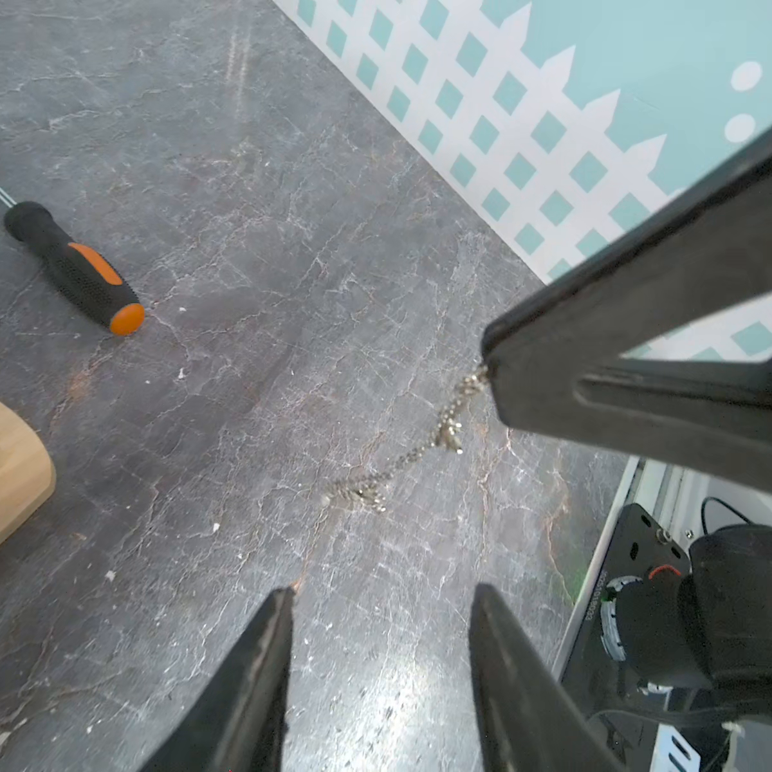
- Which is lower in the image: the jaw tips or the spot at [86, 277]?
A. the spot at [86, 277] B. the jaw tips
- B
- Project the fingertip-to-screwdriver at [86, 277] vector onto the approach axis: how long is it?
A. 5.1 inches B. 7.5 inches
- B
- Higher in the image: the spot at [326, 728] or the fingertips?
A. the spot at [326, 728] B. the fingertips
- B
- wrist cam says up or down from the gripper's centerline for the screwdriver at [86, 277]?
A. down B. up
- B
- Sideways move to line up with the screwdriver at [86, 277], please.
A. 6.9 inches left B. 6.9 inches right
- A
